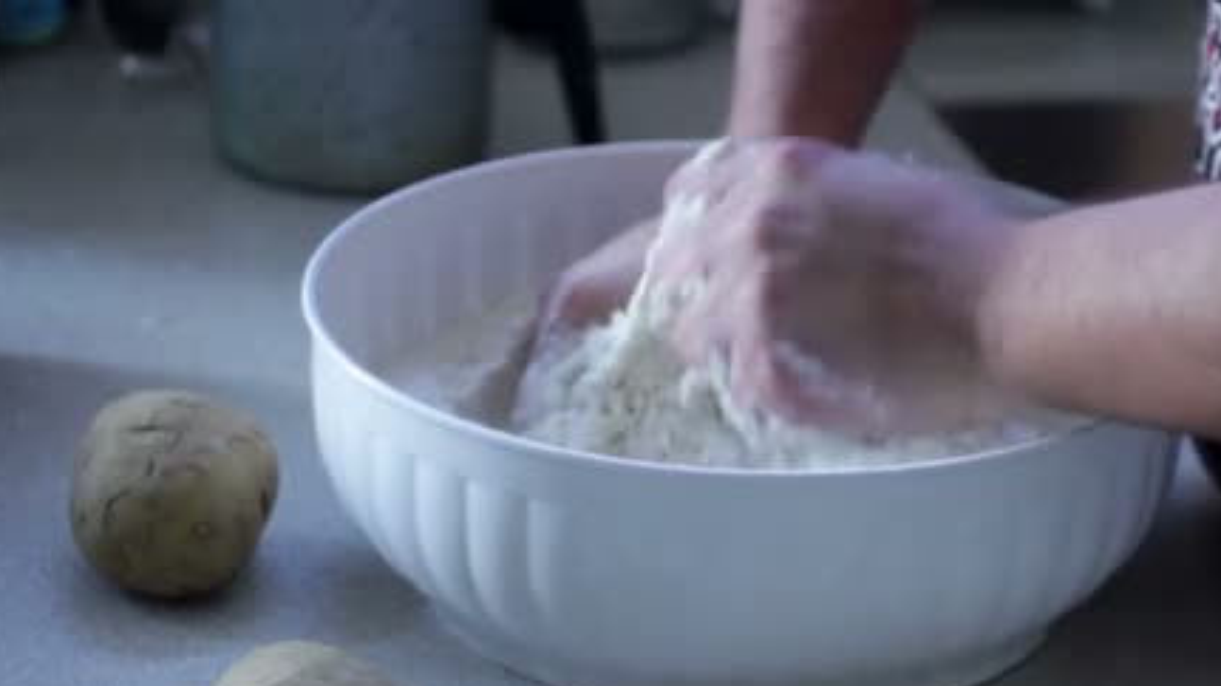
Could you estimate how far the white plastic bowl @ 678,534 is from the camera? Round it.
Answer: around 1.17 meters
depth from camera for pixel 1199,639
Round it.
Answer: around 1.34 meters
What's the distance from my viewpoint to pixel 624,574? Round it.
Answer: around 1.18 meters
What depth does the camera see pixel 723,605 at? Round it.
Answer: around 1.18 meters
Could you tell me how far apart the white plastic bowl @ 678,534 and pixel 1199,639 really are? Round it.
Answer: around 0.26 meters
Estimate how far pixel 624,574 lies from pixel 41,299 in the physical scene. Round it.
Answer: around 0.49 meters
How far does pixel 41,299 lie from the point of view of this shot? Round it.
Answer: around 1.55 meters
